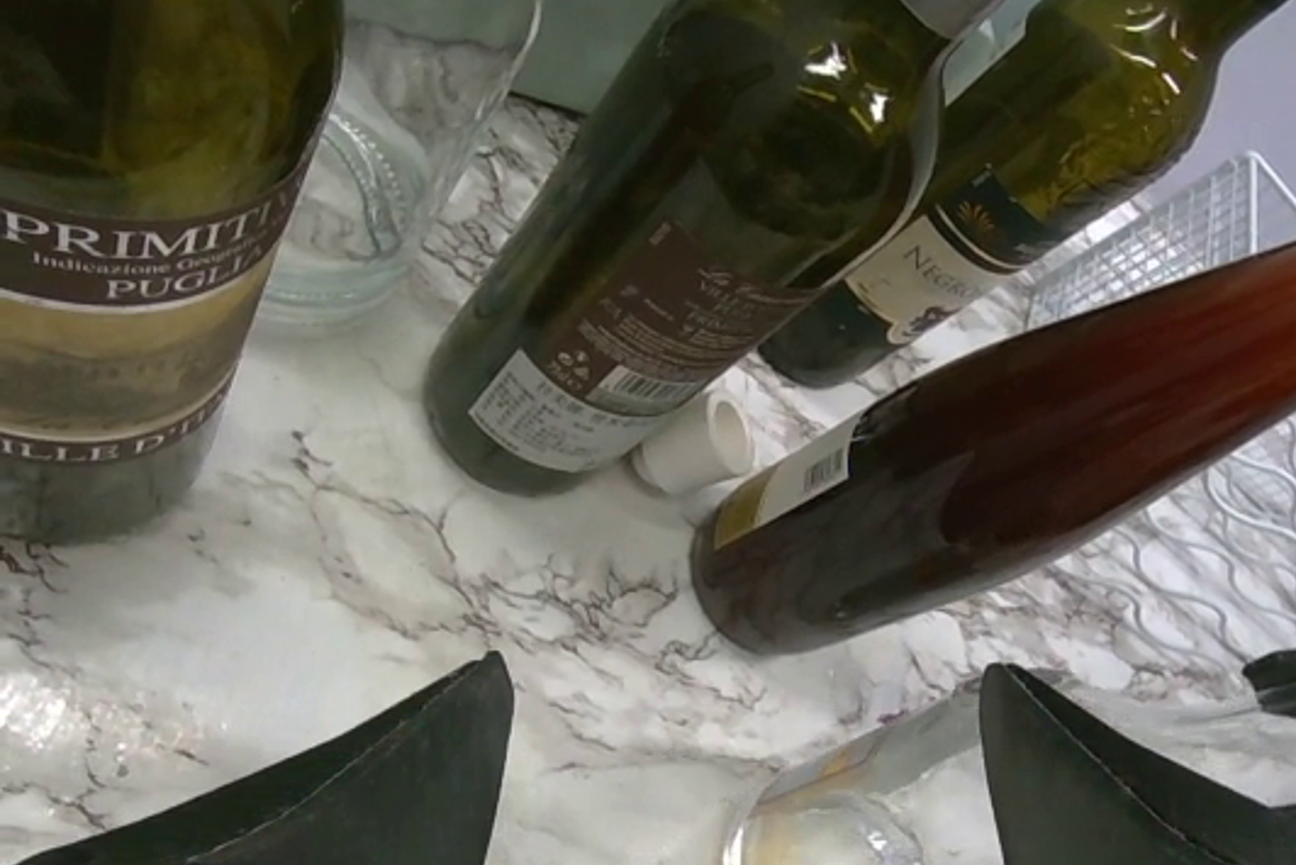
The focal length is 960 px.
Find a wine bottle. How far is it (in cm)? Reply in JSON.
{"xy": [761, 140], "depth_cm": 20.8}
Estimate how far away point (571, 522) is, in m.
0.365
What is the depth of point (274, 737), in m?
0.284
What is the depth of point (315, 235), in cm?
32.6
